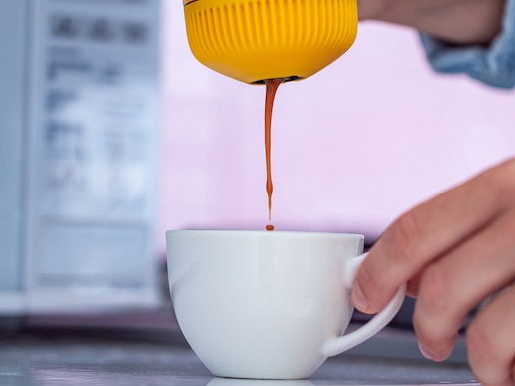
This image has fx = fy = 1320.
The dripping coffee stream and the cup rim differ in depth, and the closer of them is the cup rim.
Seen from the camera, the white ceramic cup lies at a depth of 54.8 centimeters.
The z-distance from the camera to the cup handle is 55.0 centimeters.
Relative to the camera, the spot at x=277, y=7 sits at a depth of 56.7 centimeters.
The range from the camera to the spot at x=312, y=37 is 57.9 centimeters.
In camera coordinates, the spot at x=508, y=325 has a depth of 49.0 centimeters.
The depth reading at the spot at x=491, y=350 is 49.7 centimeters.
